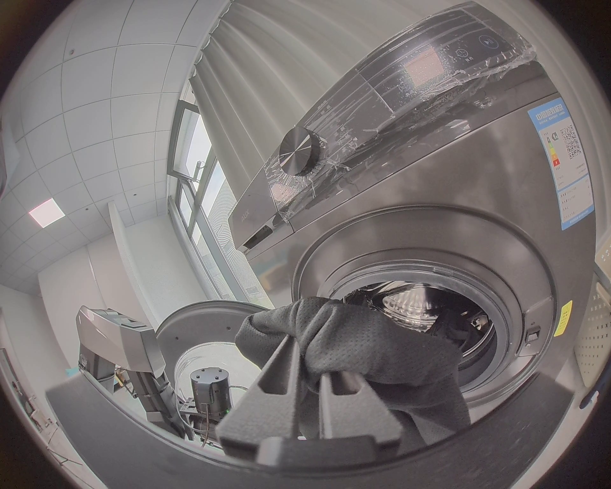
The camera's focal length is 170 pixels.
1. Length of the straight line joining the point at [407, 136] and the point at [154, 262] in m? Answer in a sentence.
The real-world distance between the point at [407, 136] and the point at [154, 262] is approximately 4.269 metres.
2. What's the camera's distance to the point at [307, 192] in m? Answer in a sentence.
The distance from the camera to the point at [307, 192] comes out to 0.205 metres.
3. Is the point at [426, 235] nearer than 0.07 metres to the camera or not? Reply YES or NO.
NO
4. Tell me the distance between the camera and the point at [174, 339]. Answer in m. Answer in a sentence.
The distance from the camera to the point at [174, 339] is 0.270 metres.
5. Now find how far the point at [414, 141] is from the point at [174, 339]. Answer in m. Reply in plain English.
Straight-line distance, the point at [174, 339] to the point at [414, 141]: 0.514 metres.
